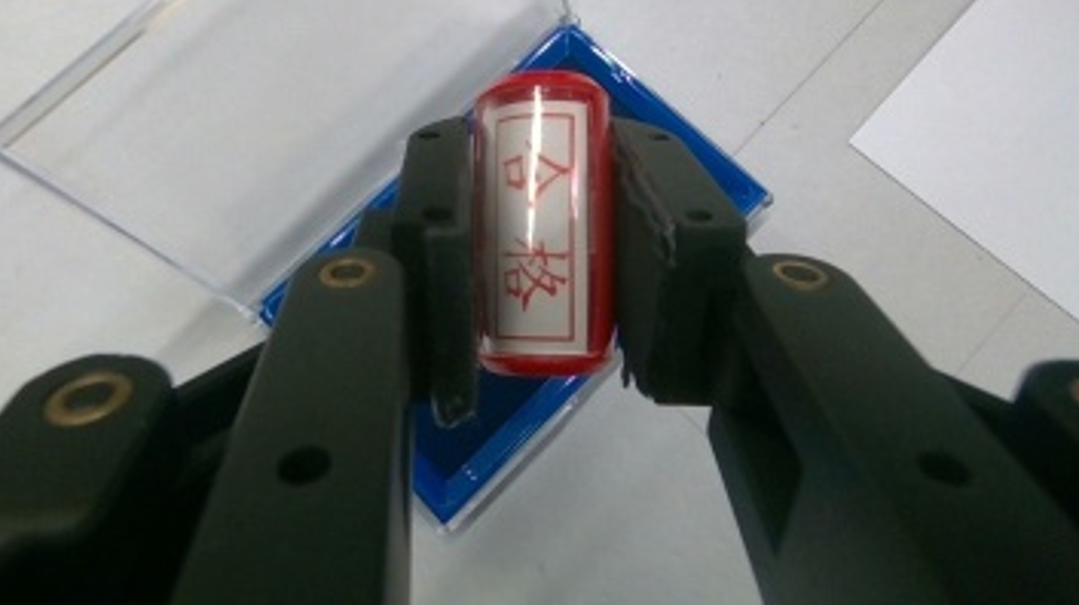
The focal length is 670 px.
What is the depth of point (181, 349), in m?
0.208
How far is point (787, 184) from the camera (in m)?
0.211
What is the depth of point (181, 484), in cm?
6.6
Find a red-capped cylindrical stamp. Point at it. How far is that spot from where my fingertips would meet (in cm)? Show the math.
Where the fingertips would meet: at (521, 209), depth ≈ 10.8 cm
Red-capped cylindrical stamp: at (542, 212), depth ≈ 10.2 cm
Forward = object depth − fingertip depth = 10.2 − 10.8 = -0.6 cm
Right of the fingertips ≈ 0.3 cm
Down from the fingertips ≈ 0.1 cm
Total distance = √(forward² + right² + down²) = √((-0.6)² + 0.3² + 0.1²) = 0.7 cm
